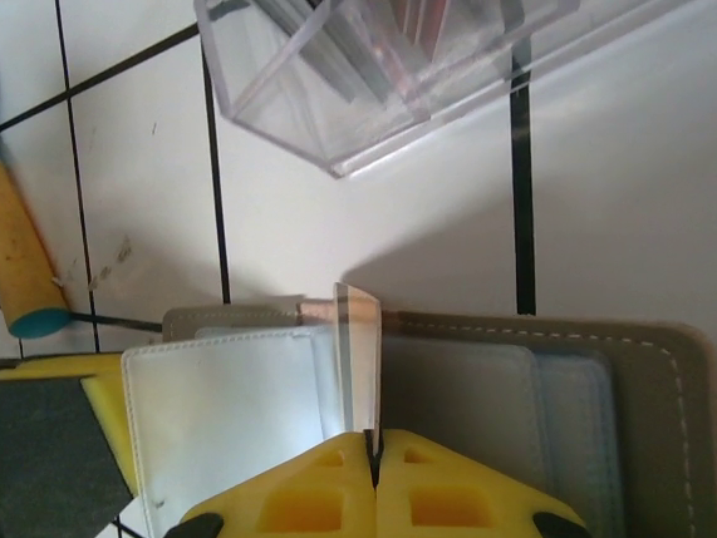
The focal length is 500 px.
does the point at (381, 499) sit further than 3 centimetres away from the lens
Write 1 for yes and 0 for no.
1
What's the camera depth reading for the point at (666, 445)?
8.5 centimetres.
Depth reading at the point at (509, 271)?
10.3 centimetres.
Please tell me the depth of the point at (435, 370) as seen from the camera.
11.0 centimetres.
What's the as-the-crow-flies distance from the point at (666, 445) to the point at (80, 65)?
24.0 centimetres.
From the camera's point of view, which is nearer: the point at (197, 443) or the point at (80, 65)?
The point at (197, 443).
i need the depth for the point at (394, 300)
12.2 centimetres.
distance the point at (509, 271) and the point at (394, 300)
3.0 centimetres.
